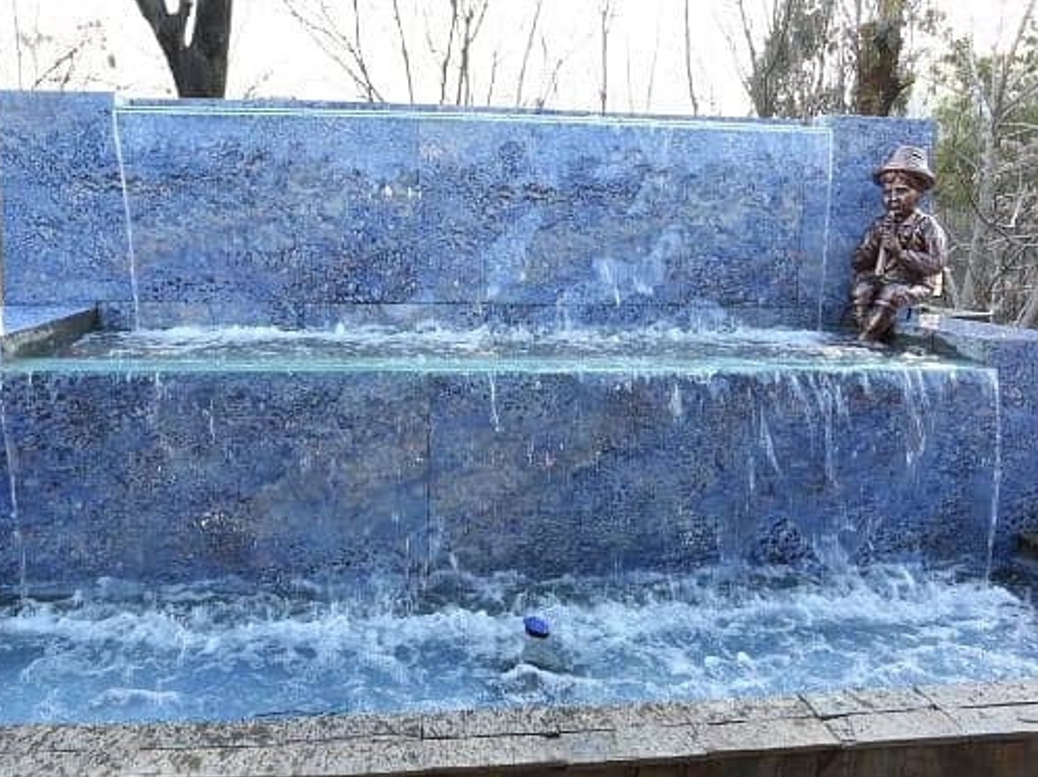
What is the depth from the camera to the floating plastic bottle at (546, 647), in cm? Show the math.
Edges: (544, 617), (544, 670)
Physical span across the view ≈ 17.9 cm
Span in the image = 670 − 617 = 53 px
Focal length ≈ 780 px
Distance = focal length × physical span ÷ span in the image = 780 × 17.9 ÷ 53 = 263.4 cm
